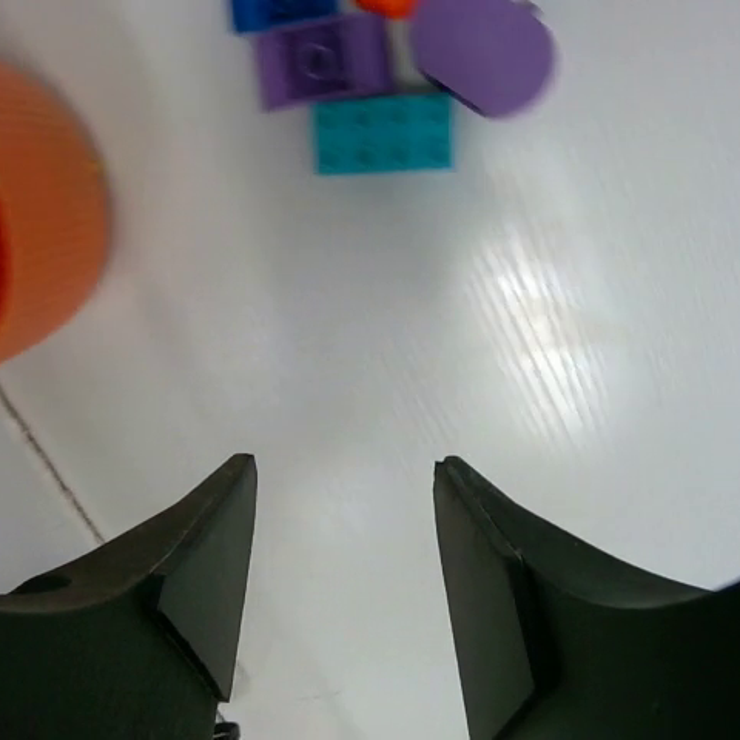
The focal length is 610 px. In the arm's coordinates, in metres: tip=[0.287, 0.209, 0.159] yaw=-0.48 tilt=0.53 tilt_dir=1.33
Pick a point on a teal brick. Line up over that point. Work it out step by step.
Teal brick: pixel (384, 131)
Spot straight below the gripper: (393, 305)
Gap right in the picture: about -0.004 m
Gap up in the picture: about 0.083 m
Picture right, in the arm's axes = (cos(yaw), sin(yaw)) = (cos(-0.48), sin(-0.48)) = (0.887, -0.462)
Picture up, in the arm's axes = (-sin(yaw), cos(yaw)) = (0.462, 0.887)
Move = gap right * picture right + gap up * picture up = -0.004 * (0.887, -0.462) + 0.083 * (0.462, 0.887) = (0.035, 0.075) m
Target = tip + move = (0.287, 0.209) + (0.035, 0.075) = (0.322, 0.284) m
Length of the move = sqrt(0.035^2 + 0.075^2) = 0.083 m
Lined up already (within 0.02 m)? 0.083 >= 0.02, so no
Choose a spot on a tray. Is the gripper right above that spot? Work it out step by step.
Tray: pixel (20, 279)
Spot straight below the gripper: (393, 305)
Gap right in the picture: about -0.140 m
Gap up in the picture: about 0.027 m
Picture right, in the arm's axes = (cos(yaw), sin(yaw)) = (cos(-0.48), sin(-0.48)) = (0.887, -0.462)
Picture up, in the arm's axes = (-sin(yaw), cos(yaw)) = (0.462, 0.887)
Move = gap right * picture right + gap up * picture up = -0.140 * (0.887, -0.462) + 0.027 * (0.462, 0.887) = (-0.112, 0.089) m
Target = tip + move = (0.287, 0.209) + (-0.112, 0.089) = (0.175, 0.298) m
Length of the move = sqrt((-0.112)^2 + 0.089^2) = 0.143 m
Lined up (within 0.02 m)? 0.143 >= 0.02, so no
